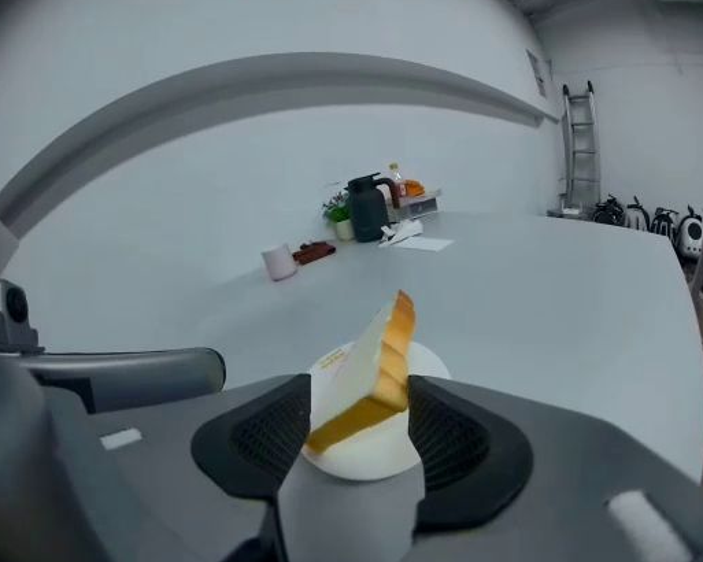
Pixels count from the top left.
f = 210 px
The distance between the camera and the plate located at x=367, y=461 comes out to 13.1cm.
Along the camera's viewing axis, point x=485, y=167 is 116.3cm out.
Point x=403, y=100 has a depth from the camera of 80.2cm.
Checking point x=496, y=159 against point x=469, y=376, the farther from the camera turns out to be point x=496, y=159.
